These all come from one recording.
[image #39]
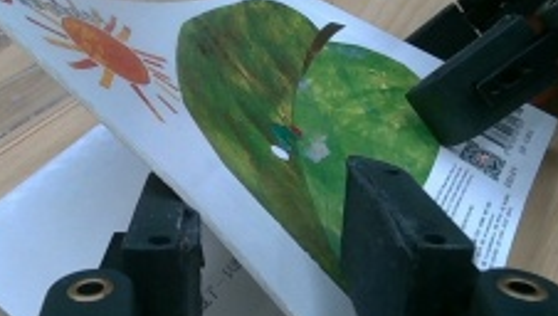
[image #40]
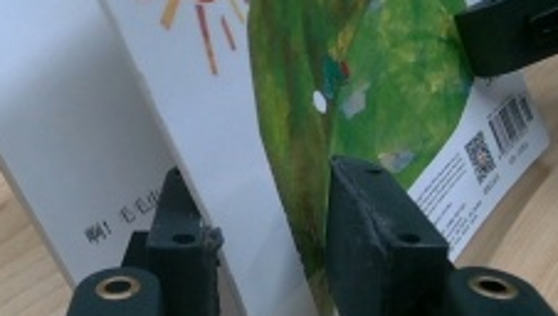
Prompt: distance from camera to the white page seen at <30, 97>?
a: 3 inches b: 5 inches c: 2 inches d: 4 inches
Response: d

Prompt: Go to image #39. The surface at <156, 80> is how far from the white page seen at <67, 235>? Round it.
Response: 2 inches.

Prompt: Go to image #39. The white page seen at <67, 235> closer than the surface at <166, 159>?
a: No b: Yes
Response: a

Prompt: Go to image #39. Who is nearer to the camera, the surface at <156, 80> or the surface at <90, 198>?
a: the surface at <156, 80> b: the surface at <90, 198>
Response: a

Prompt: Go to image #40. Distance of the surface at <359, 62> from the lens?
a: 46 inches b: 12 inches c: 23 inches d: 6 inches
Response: d

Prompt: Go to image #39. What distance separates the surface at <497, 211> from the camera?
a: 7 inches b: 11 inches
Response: a

